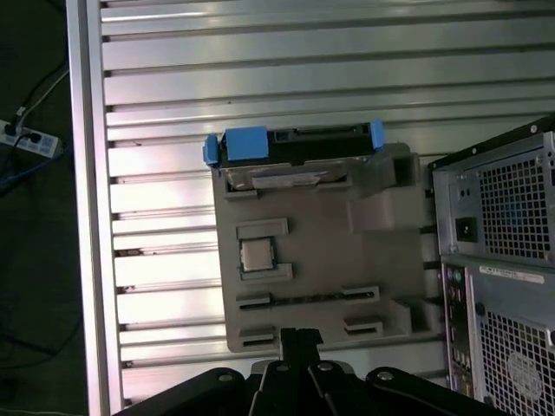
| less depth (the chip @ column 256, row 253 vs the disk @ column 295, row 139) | The disk |
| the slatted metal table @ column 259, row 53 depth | 385 mm |
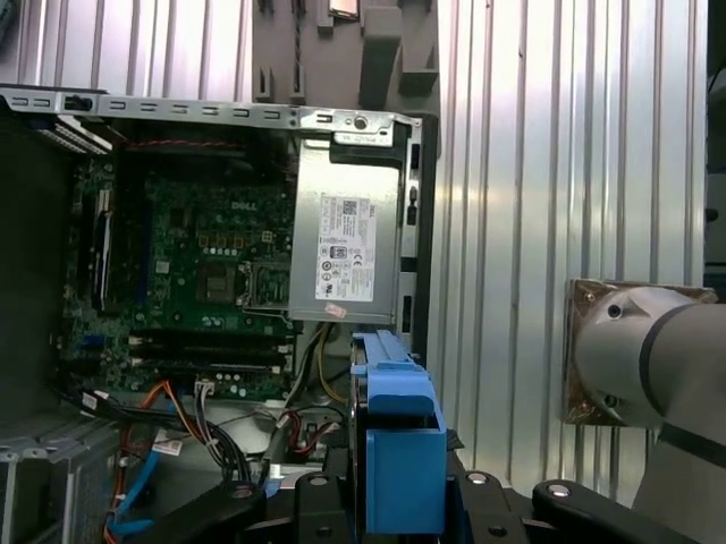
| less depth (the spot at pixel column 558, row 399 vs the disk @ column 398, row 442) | The disk @ column 398, row 442 |
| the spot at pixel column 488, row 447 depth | 492 mm |
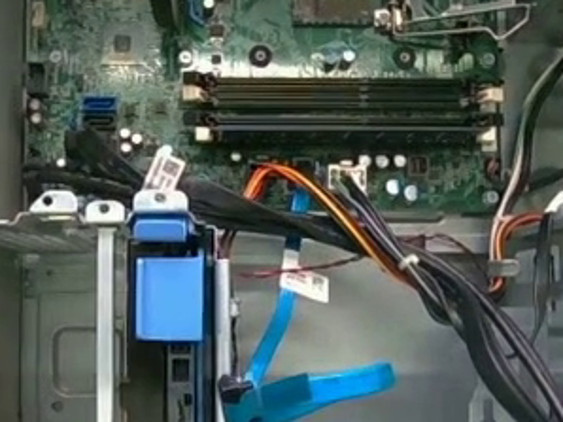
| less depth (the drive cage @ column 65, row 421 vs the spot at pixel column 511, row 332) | The spot at pixel column 511, row 332 |
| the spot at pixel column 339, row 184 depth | 361 mm |
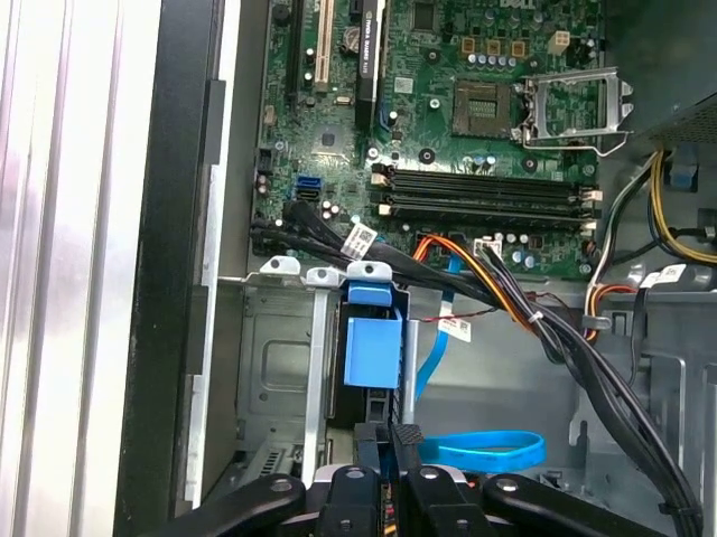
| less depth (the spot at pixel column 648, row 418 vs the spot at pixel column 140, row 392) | The spot at pixel column 140, row 392 |
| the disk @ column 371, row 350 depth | 169 mm |
